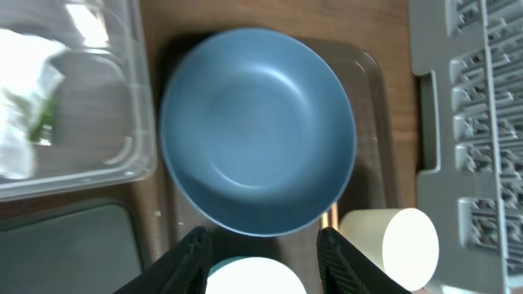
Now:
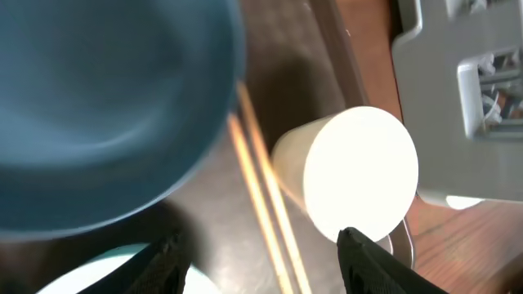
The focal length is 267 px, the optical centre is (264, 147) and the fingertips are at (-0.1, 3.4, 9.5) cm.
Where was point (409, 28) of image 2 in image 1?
[429, 168]
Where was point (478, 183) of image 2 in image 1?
[466, 278]
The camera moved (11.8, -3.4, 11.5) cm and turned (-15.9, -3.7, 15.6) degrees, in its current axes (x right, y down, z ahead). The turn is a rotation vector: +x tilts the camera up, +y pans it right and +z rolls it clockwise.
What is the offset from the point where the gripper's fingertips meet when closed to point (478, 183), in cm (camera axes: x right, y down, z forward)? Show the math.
In image 1: (466, 278)
Lens distortion: small
Without the rotation = (466, 278) rotated by (15.9, 3.7, -15.6) degrees = (498, 142)
Shift in y = 142 − 183 = -41 px
Pixels from centre = 142 − 147 = -5 px
Depth = (focal length × move down − pixels from centre × move ahead) ÷ shift = (267 × (-3.4) − (-5) × 11.5) ÷ (-41) = (-907.8 − (-57.5)) ÷ (-41) = -850.3 ÷ (-41) = 20.7 cm
Right of the camera ≈ 16.9 cm
Down from the camera ≈ 2.8 cm
Offset = (right, down, depth) − fingertips = (16.9, 2.8, 20.7) − (-0.1, 3.4, 9.5) = (17.0, -0.6, 11.2) cm
Between the fingers? no
